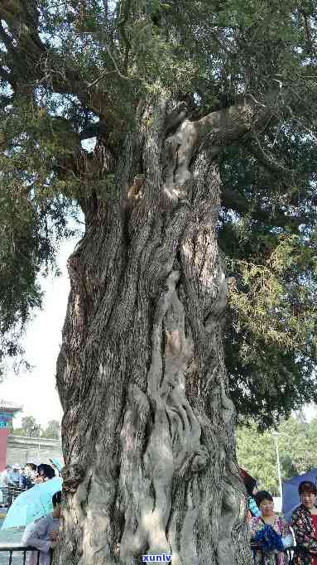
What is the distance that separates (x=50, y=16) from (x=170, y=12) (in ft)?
4.44

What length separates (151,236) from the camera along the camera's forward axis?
6.18 metres

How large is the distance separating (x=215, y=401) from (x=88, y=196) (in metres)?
2.68

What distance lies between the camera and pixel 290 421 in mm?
54812

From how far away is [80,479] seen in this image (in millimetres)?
4914

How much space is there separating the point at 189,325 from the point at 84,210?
208cm

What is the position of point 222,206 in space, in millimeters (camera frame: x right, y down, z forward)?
(1086, -1291, 9969)

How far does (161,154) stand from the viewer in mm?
6812

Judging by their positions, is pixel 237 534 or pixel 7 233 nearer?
pixel 237 534

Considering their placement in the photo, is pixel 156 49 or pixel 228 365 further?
pixel 228 365

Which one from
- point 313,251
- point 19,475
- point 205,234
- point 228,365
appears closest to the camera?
point 205,234

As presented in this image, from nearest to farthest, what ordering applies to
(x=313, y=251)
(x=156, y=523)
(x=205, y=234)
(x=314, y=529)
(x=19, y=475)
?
(x=156, y=523), (x=314, y=529), (x=205, y=234), (x=313, y=251), (x=19, y=475)

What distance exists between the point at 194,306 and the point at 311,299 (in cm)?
324

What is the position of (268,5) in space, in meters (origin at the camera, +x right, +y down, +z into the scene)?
(1.11, -2.78, 5.88)

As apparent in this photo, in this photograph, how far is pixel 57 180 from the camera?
623cm

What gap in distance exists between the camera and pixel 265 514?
5855 millimetres

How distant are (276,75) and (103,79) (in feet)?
6.75

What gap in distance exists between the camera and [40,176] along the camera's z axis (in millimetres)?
6125

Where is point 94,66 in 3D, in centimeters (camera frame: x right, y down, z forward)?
(-67, -226, 614)

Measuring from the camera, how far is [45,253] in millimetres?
9594

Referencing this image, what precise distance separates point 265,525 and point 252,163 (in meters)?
6.20

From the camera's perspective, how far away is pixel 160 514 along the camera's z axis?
4605 millimetres
